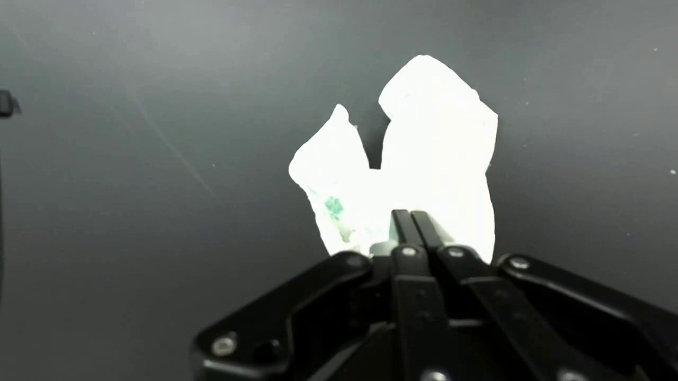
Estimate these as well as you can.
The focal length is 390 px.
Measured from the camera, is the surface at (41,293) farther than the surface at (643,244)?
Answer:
yes
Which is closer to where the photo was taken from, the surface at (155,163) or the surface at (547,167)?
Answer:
surface at (547,167)
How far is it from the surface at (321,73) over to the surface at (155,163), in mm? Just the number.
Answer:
183
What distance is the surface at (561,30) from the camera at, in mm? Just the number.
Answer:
283
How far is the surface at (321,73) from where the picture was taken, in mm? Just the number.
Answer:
327
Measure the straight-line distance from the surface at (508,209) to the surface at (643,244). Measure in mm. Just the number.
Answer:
97
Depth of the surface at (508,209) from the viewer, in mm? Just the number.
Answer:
306
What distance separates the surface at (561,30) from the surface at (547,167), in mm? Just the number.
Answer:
100
